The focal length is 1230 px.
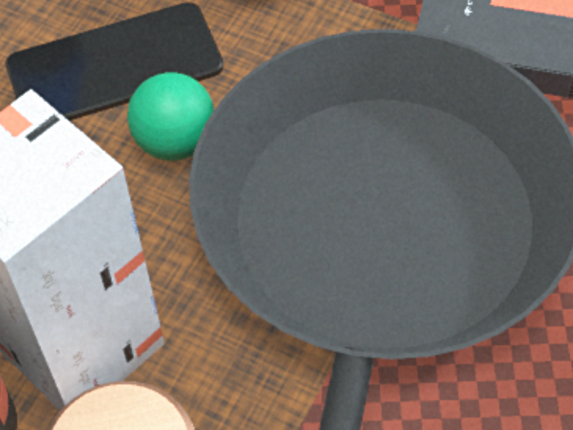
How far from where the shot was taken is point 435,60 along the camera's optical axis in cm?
81.2

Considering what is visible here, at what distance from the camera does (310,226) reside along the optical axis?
2.553 ft

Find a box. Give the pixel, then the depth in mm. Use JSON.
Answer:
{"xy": [47, 248], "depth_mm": 578}

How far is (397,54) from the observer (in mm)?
815

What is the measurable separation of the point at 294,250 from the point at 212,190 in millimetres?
63

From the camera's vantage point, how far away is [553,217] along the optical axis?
0.756m

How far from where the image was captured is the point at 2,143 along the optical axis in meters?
0.593

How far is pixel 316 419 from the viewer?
0.712m

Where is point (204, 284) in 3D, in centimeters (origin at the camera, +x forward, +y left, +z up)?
(76.2, 5.0, -4.3)

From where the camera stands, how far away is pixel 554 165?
76.8 centimetres

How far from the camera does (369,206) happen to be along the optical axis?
78.5cm

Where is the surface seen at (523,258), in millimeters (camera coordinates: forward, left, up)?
(762, -146, -27)
